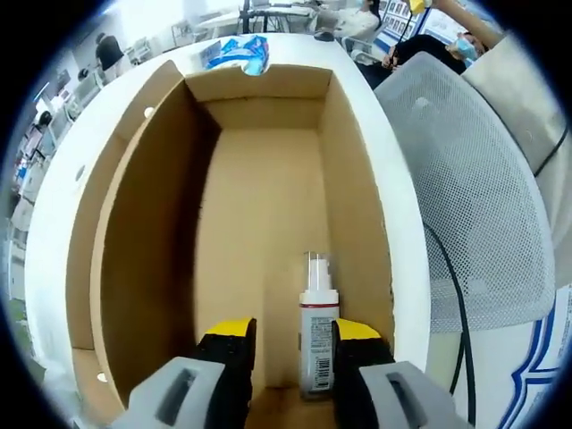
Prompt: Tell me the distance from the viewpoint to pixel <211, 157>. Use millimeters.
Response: about 188 mm

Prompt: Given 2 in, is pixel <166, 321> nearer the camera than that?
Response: no

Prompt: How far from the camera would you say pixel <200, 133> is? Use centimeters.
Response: about 17.6 cm

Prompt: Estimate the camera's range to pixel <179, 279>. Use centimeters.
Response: about 14.6 cm

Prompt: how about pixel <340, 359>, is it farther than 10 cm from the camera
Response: no

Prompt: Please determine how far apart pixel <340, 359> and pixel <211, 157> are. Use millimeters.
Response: about 219 mm

